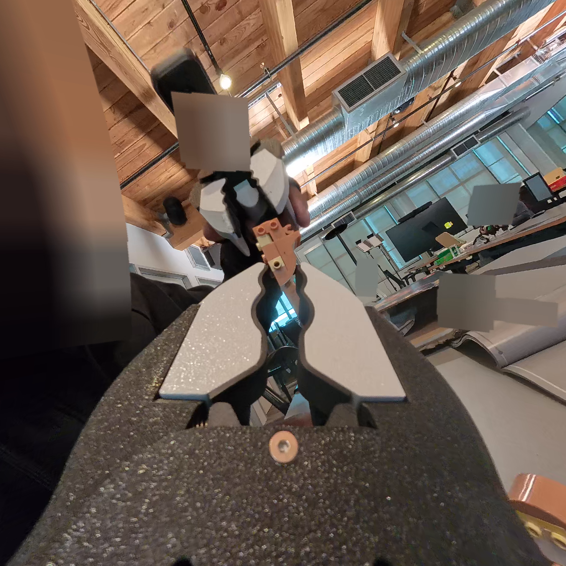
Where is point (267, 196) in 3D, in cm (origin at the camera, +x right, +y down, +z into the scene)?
(-1.0, -5.8, 15.8)

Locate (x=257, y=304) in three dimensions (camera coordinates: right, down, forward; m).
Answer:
(-0.010, 0.009, 0.096)

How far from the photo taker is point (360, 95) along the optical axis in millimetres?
2480

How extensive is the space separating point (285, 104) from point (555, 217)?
294.9cm

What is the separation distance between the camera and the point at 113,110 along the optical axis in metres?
2.159

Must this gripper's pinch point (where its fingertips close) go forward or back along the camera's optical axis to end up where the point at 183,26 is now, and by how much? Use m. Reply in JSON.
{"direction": "forward", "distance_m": 1.767}

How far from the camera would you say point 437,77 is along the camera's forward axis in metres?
2.700

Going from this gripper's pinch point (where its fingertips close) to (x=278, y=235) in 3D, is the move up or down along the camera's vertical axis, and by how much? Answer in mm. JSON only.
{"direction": "up", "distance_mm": 18}

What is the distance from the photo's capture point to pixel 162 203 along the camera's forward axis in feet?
11.423

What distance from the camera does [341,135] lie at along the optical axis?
280.1 cm

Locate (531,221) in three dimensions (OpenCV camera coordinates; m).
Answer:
(2.395, -0.592, 2.287)

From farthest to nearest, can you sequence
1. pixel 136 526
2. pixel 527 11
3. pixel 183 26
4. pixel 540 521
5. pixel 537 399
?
1. pixel 527 11
2. pixel 183 26
3. pixel 537 399
4. pixel 540 521
5. pixel 136 526

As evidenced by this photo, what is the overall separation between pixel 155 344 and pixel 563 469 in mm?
222

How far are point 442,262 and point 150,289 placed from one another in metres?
4.031

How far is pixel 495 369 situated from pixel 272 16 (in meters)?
2.816

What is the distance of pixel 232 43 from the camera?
217.0 centimetres

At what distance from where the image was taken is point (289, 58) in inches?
77.11

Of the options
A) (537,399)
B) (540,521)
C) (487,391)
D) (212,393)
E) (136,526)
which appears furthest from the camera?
(487,391)

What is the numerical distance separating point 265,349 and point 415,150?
19.309 ft

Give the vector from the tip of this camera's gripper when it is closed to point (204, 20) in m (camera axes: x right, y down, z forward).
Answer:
(-0.642, -2.134, 1.797)

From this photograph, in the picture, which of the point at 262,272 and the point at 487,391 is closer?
the point at 262,272

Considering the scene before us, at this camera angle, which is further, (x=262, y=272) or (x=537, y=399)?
(x=537, y=399)

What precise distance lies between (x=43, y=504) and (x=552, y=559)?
30.4cm

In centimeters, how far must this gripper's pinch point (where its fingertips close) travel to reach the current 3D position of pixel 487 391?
23.6

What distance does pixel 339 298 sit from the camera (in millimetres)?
99

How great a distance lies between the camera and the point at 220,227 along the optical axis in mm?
167
